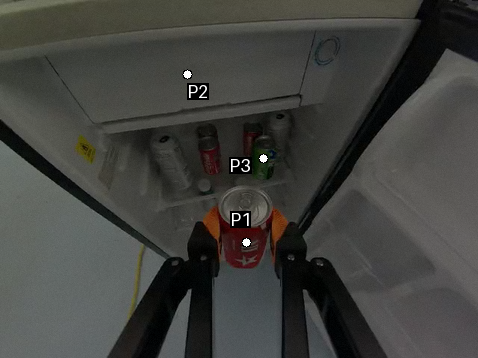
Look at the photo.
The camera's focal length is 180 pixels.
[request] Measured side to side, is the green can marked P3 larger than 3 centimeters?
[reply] yes
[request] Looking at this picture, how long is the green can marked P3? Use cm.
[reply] 12.5 centimeters
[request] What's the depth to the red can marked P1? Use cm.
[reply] 18.2 centimeters
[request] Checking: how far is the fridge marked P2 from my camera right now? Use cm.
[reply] 23.6 centimeters
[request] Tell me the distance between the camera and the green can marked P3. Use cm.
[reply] 45.5 centimeters
